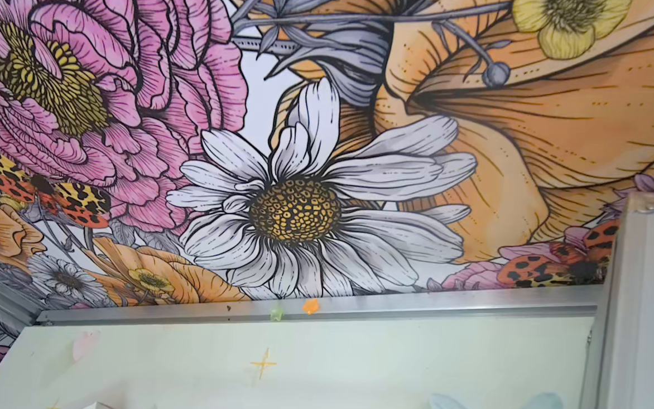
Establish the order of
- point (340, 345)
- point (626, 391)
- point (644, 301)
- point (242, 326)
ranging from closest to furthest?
point (626, 391) < point (644, 301) < point (340, 345) < point (242, 326)

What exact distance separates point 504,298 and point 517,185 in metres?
0.131

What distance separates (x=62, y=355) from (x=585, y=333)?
0.688 m

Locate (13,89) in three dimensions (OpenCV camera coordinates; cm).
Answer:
(-27.2, -9.1, 33.7)

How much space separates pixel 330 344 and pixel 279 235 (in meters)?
0.127

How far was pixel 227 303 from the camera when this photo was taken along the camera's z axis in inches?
20.53

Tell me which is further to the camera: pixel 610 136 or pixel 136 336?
pixel 136 336

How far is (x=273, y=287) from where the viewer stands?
1.595ft

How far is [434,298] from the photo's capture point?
1.327ft

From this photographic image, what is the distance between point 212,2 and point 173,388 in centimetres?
39.4

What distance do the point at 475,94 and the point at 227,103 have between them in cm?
18.2

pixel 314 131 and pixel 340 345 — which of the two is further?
pixel 340 345

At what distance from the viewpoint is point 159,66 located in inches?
11.60

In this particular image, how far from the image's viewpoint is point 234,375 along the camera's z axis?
42.0 cm

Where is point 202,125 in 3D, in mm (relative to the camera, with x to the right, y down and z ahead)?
(-104, -59, 323)

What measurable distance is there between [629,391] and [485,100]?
0.179 metres

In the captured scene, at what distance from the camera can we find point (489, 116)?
27.1 centimetres

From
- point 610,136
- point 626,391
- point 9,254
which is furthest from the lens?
point 9,254

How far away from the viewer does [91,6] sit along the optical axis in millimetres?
273

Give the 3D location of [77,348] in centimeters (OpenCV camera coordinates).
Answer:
(-38.7, 20.8, 55.4)

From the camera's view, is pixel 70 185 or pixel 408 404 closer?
pixel 408 404

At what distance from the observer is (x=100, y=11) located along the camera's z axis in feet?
0.900

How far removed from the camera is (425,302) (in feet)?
1.329
